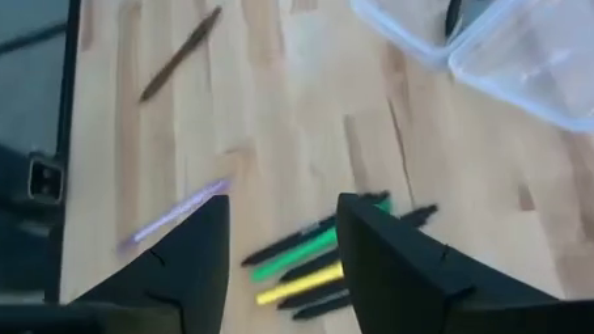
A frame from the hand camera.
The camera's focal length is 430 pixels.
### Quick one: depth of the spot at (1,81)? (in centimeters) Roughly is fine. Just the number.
170

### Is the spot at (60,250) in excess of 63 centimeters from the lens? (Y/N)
N

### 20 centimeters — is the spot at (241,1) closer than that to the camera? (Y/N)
N

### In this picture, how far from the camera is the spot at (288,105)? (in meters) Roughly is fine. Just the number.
0.43

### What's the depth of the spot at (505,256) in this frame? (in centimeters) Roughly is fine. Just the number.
34

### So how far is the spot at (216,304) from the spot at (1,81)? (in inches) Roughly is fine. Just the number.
82

